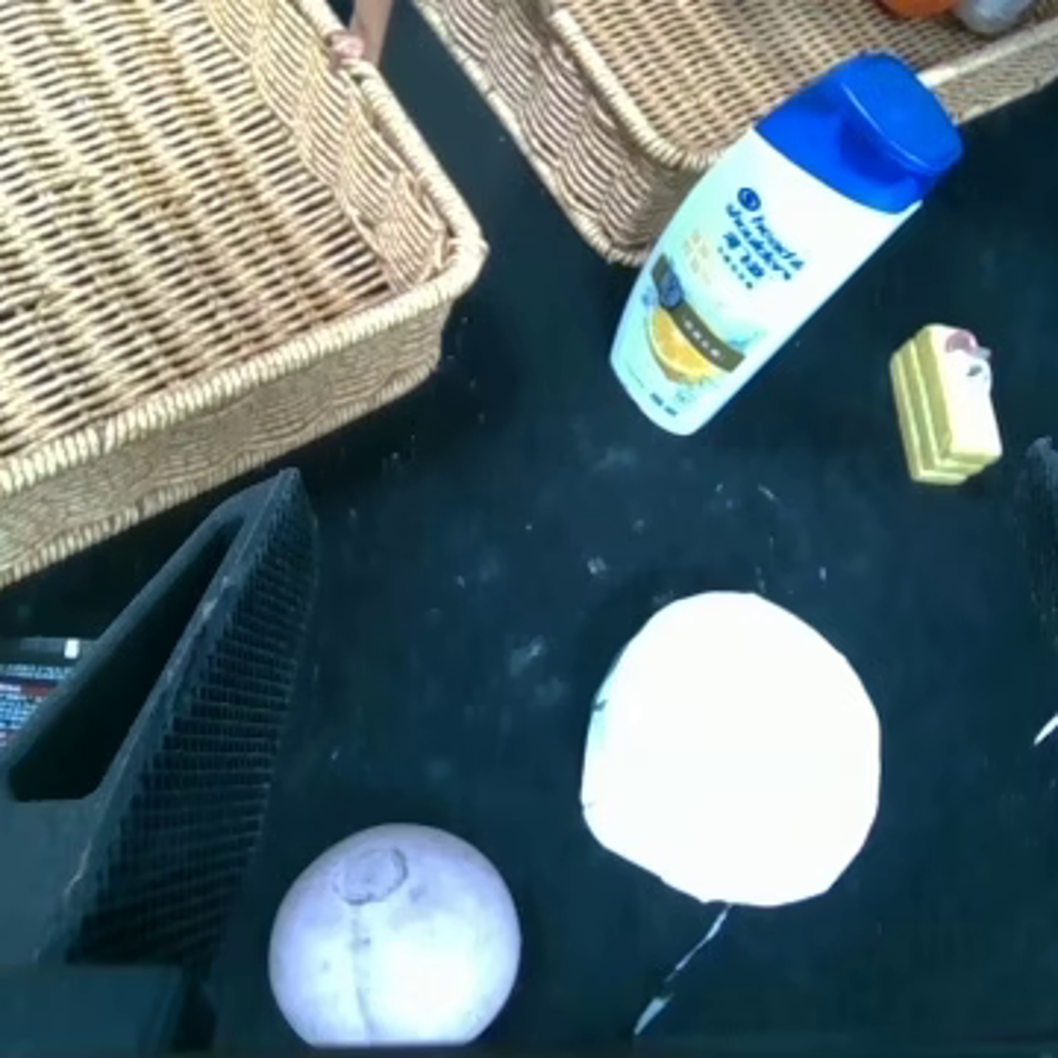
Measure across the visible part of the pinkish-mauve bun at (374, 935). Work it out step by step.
Real size ≈ 6.7 cm
Endpoints: (270, 938), (517, 932)
Apparent size = √((517 - 270)² + (938 - 932)²) = 247 px
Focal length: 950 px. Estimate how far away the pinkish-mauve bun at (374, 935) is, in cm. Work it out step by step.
Depth = focal length · real size / apparent size = 950 · 6.7 / 247 = 25.8 cm
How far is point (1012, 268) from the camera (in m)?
0.51
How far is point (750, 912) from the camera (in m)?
0.34
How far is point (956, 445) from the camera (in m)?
0.41
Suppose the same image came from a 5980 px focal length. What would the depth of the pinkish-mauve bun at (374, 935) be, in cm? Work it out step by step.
Depth = focal length · real size / apparent size = 5980 · 6.7 / 247 = 162.2 cm
